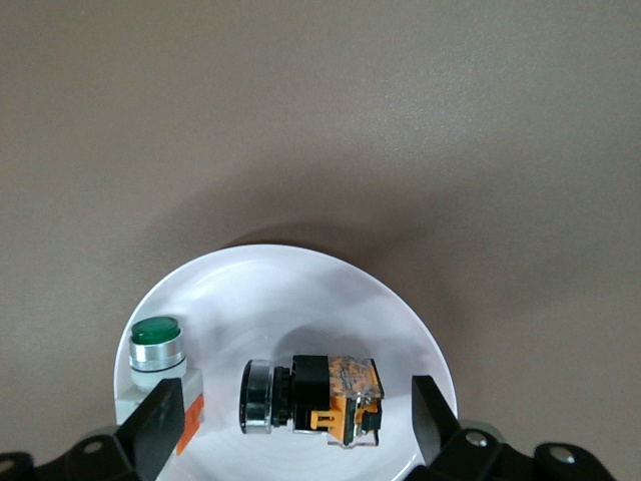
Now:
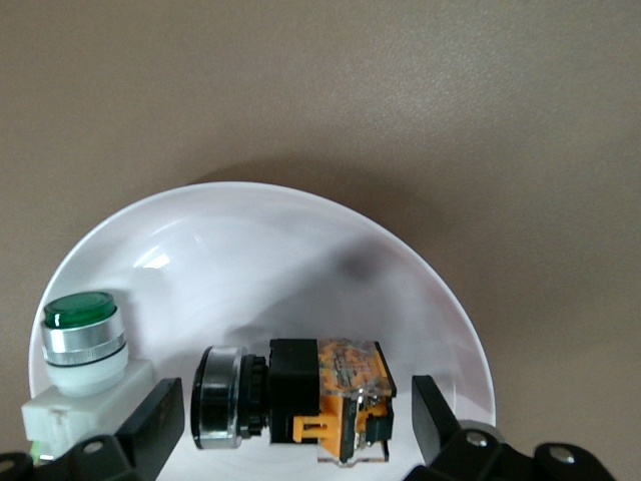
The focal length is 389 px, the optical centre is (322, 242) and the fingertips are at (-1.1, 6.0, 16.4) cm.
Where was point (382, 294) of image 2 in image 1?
[373, 322]
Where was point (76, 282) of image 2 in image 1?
[151, 309]
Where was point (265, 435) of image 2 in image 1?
[290, 424]
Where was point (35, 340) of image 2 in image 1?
[122, 350]
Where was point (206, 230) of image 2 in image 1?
[247, 275]
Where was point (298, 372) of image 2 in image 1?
[314, 379]
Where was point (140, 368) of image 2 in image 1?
[194, 374]
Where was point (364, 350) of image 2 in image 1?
[362, 364]
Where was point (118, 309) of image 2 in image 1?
[181, 330]
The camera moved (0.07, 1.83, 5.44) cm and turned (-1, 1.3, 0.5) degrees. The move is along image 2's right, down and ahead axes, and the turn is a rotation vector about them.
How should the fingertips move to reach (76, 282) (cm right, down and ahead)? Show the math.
Same point in image 1: (151, 309)
Lens distortion: small
Corrected for the turn = (151, 309) rotated by (1, -1.3, -0.5) degrees = (141, 304)
Shift in x = 141 - 76 = 65 px
Pixels from centre = 141 - 322 = -181 px
Depth = (focal length * move right - pixels from centre * move ahead) / shift = (389 * 0.07 - (-181) * 5.44) / 65 = (27.23 - (-984.64)) / 65 = 1011.87 / 65 = 15.6 cm
Right of the camera = (x - centre x) * depth / focal length = (76 - 322) * 15.6 / 389 = -9.9 cm
Down from the camera = (y - centre y) * depth / focal length = (282 - 242) * 15.6 / 389 = 1.6 cm
From the fingertips = (right, down, depth) - fingertips = (-9.9, 1.6, 15.6) - (-1.1, 6.0, 16.4) = (-8.8, -4.4, -0.8) cm
If I closed now, would that point be between the fingertips? no
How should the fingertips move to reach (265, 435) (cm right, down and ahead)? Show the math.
Same point in image 1: (290, 424)
Lens distortion: small, but there's too little parallax to triangulate reliably
Depth by eye: about 17.1 cm
Right of the camera = (x - centre x) * depth / focal length = (265 - 322) * 17.1 / 389 = -2.5 cm
Down from the camera = (y - centre y) * depth / focal length = (435 - 242) * 17.1 / 389 = 8.5 cm
From the fingertips = (right, down, depth) - fingertips = (-2.5, 8.5, 17.1) - (-1.1, 6.0, 16.4) = (-1.4, 2.5, 0.7) cm
If I closed now, would that point be between the fingertips? no
